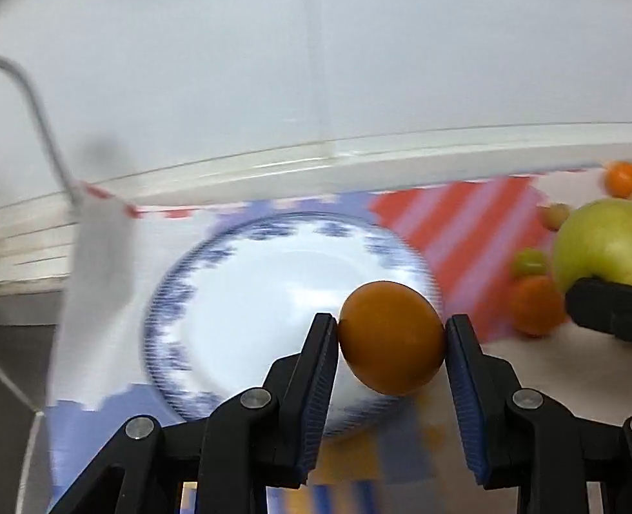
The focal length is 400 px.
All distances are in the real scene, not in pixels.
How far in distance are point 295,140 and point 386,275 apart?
0.160m

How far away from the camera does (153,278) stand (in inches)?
13.59

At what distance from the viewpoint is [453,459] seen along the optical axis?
19.2 cm

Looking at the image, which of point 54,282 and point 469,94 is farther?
point 54,282

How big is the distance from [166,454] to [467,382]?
70 mm

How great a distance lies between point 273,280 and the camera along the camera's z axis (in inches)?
12.54

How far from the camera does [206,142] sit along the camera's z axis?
1.200ft

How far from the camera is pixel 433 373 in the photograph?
0.113m

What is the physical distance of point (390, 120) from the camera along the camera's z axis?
0.354 metres

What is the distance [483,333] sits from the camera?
0.829 ft

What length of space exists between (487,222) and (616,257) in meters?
0.239

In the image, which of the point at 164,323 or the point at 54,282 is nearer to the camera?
the point at 164,323

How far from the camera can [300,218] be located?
14.33 inches

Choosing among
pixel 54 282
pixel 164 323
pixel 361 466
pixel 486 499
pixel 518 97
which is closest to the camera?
pixel 486 499

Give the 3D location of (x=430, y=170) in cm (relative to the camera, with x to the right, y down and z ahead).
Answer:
(11.2, -8.5, 37.2)

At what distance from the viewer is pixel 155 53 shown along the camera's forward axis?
11.97 inches

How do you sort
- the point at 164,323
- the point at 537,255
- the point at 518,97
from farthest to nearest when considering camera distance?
the point at 518,97 → the point at 164,323 → the point at 537,255

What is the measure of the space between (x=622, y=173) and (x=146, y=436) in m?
0.443

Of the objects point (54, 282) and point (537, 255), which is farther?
point (54, 282)

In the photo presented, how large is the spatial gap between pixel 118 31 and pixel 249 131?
0.164 m

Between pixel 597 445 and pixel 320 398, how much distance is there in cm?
6.5

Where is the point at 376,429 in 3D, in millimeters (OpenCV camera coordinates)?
(32, 101, 216)

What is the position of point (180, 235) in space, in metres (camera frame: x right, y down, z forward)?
(-0.129, -0.019, 0.363)
